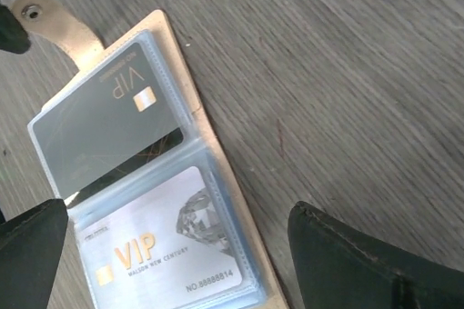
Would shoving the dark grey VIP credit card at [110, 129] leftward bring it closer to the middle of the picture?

no

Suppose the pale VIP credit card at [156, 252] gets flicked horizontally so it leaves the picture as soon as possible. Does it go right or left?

left

